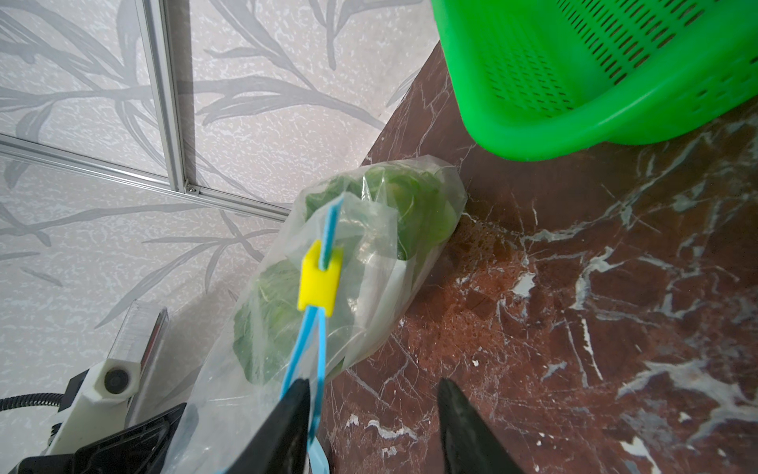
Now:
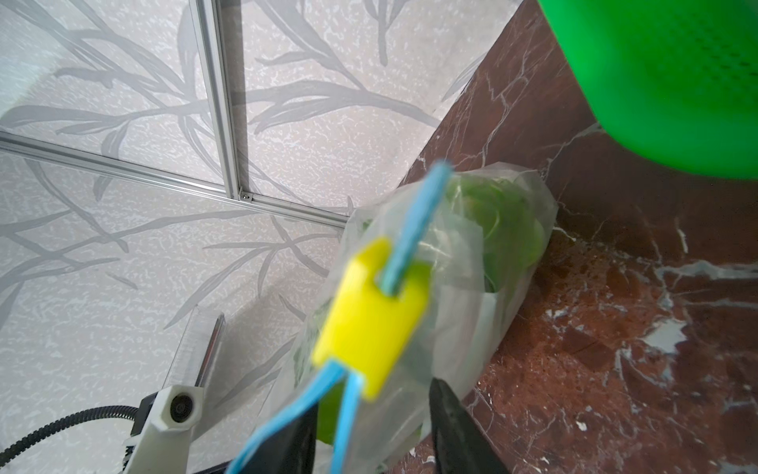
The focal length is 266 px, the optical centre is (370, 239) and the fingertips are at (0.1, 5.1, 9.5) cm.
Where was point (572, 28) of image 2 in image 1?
[455, 58]
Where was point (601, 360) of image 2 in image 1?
[488, 310]
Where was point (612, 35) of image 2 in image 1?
[475, 66]
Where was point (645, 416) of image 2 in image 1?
[512, 345]
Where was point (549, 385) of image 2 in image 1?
[456, 337]
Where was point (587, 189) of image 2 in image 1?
[484, 182]
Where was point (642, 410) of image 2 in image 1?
[510, 341]
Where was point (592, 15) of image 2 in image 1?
[465, 51]
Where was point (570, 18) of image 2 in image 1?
[454, 51]
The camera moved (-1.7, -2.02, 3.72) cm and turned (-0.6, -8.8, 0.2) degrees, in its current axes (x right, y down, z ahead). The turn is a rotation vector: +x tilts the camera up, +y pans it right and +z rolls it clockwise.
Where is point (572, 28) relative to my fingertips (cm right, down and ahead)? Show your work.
Same point in image 1: (455, 58)
Lens distortion: small
Without the rotation = (455, 58) rotated by (0.6, 8.8, -0.2) degrees = (503, 42)
Disparity in x = 503 − 572 = -69 px
Pixels from centre = 503 − 370 = 133 px
Depth = (focal length × move right − pixels from centre × move ahead) ÷ disparity = (266 × (-1.7) − 133 × 3.72) ÷ (-69) = (-452.2 − 494.76) ÷ (-69) = -946.96 ÷ (-69) = 13.7 cm
Right of the camera ≈ 10.4 cm
Down from the camera ≈ -10.2 cm
From the fingertips = (right, down, depth) − fingertips = (10.4, -10.2, 13.7) − (0.1, 5.1, 9.5) = (10.3, -15.3, 4.2) cm
Is that point where the fingertips would close? no
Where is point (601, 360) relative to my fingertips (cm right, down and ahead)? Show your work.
Same point in image 1: (488, 310)
Lens distortion: small
Without the rotation = (488, 310) rotated by (0.6, 8.8, -0.2) degrees = (541, 312)
Disparity in x = 541 − 601 = -60 px
Pixels from centre = 541 − 370 = 171 px
Depth = (focal length × move right − pixels from centre × move ahead) ÷ disparity = (266 × (-1.7) − 171 × 3.72) ÷ (-60) = (-452.2 − 636.12) ÷ (-60) = -1088.32 ÷ (-60) = 18.1 cm
Right of the camera ≈ 15.8 cm
Down from the camera ≈ 7.7 cm
From the fingertips = (right, down, depth) − fingertips = (15.8, 7.7, 18.1) − (0.1, 5.1, 9.5) = (15.7, 2.6, 8.6) cm
Is that point where the fingertips would close? no
